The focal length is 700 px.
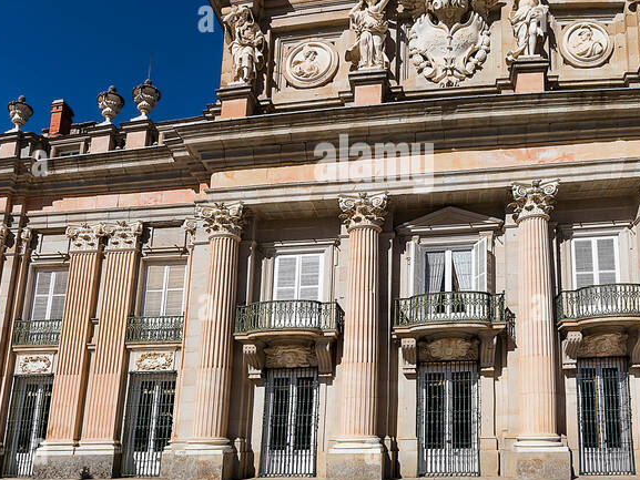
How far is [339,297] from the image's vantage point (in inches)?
791

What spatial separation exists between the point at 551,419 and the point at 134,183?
1490cm

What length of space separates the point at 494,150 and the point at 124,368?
13.0m

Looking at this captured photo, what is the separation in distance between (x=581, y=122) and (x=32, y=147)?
59.4 feet

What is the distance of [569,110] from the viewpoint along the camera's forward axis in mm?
17980

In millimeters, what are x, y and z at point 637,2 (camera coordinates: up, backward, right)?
(7075, -19824, 9458)

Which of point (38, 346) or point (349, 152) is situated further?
point (38, 346)

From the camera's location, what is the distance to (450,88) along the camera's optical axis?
20.6 m

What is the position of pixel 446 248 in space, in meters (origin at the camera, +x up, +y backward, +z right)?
(-0.25, -20.09, 3.72)

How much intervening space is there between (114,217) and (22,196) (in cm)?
359

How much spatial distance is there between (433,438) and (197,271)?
27.9 ft

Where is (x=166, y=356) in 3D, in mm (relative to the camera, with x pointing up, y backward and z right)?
(-3557, -21999, -4647)

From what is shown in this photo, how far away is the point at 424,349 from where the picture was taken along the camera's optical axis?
63.8ft

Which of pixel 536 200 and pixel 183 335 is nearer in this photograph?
pixel 536 200

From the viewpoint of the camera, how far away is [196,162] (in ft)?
72.6

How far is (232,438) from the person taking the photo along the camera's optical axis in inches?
783

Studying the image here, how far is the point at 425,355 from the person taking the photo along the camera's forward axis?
19406mm

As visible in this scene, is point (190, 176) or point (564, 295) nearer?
point (564, 295)

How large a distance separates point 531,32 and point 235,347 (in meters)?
12.5

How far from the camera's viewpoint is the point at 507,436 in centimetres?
1816

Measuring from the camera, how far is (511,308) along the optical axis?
18783mm
